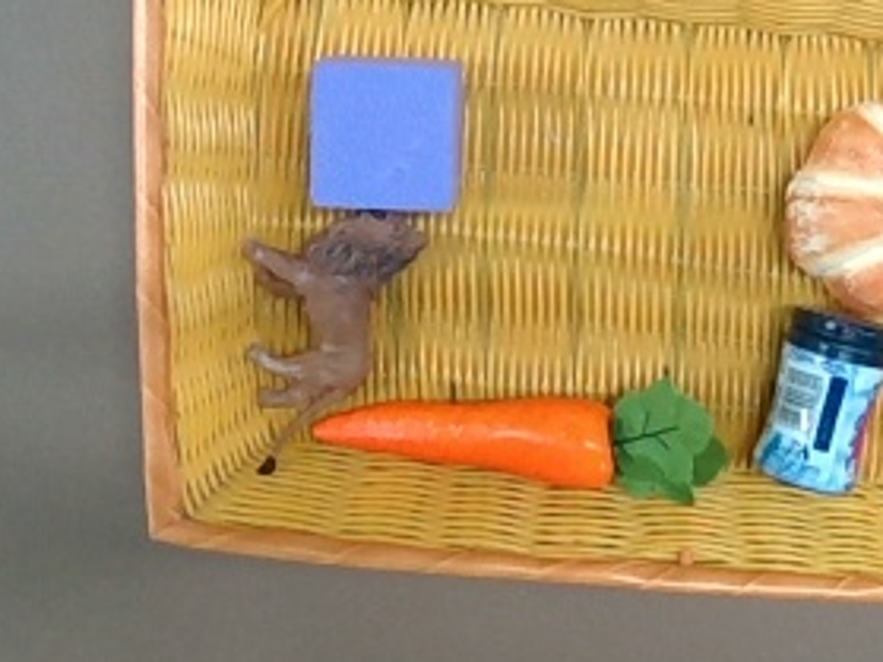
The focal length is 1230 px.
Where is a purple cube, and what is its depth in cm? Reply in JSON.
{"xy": [384, 115], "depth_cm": 50.8}
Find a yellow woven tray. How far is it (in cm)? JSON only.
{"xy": [659, 64], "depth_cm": 56.7}
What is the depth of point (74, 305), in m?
0.579
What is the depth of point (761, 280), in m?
0.577
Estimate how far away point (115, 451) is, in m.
0.587
